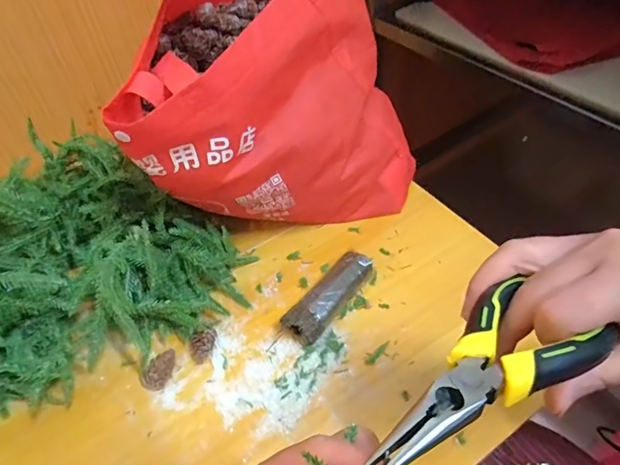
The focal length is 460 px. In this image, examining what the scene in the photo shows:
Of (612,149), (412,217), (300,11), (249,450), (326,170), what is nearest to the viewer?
(249,450)

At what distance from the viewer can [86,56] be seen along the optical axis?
0.581m

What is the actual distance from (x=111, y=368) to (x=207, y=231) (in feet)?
0.526

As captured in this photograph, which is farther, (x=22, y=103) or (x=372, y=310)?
(x=22, y=103)

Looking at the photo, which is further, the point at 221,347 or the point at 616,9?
the point at 616,9

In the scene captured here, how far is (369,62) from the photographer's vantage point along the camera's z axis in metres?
0.507

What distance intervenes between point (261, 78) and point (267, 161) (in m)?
0.076

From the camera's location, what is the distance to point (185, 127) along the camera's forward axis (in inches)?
14.15

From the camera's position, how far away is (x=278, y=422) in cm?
38.4

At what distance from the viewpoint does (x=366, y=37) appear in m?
0.508

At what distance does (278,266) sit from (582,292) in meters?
0.339

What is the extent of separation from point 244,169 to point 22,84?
1.166ft

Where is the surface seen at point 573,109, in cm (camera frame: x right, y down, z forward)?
(34.4, -16.0, 59.4)

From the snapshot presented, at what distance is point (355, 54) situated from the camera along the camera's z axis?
19.10 inches

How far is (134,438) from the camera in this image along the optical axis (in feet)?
1.255

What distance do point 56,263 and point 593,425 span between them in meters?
0.565

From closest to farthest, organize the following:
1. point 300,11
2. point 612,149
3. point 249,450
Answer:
point 249,450, point 300,11, point 612,149

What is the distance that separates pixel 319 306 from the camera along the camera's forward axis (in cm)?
42.9

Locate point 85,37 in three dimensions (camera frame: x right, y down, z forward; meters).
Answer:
(-0.282, -0.245, 0.571)

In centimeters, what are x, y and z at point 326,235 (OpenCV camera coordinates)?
(1.9, 0.3, 52.6)

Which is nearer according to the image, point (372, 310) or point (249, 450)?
point (249, 450)

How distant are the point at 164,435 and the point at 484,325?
0.970ft

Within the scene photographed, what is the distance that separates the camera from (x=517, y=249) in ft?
0.786
